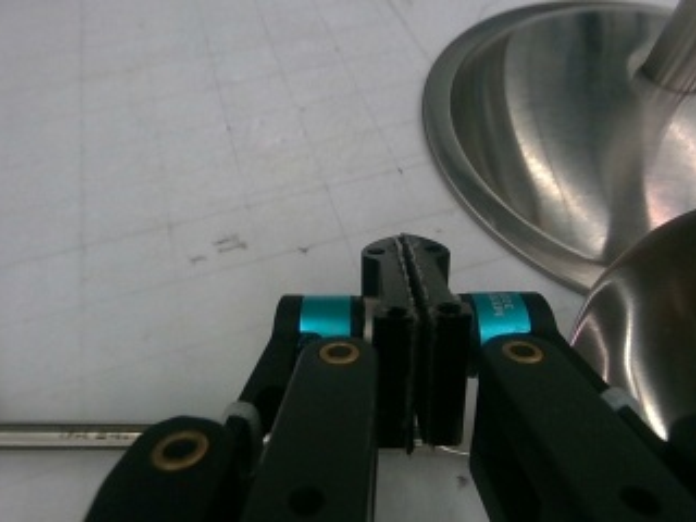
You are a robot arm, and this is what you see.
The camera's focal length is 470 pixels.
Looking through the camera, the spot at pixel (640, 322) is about 4.1 in away.
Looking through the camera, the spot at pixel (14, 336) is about 4.7 in away.
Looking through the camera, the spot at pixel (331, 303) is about 3.3 in away.
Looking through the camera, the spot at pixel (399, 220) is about 5.2 in away.
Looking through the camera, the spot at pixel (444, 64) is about 6.6 in away.
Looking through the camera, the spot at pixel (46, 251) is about 5.2 in away.
